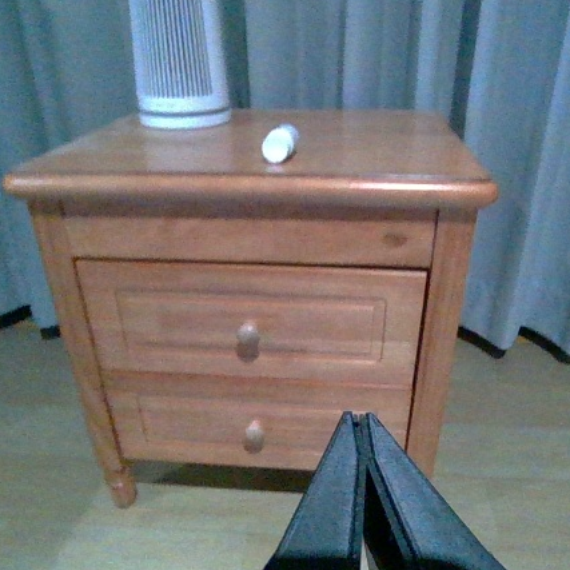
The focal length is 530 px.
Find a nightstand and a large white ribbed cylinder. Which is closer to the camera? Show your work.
Nightstand: pixel (244, 299), depth ≈ 56.4 cm
Large white ribbed cylinder: pixel (179, 54), depth ≈ 67.1 cm
Depths: 56.4 < 67.1
Closer: nightstand
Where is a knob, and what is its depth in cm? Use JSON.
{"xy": [252, 443], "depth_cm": 66.3}
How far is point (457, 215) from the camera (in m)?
0.49
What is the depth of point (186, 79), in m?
0.69
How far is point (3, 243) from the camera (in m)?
1.12
